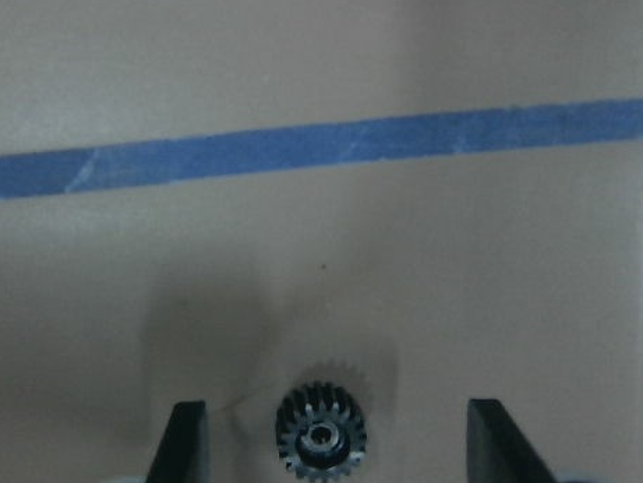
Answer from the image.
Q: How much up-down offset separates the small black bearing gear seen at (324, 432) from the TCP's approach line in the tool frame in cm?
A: down by 0.2
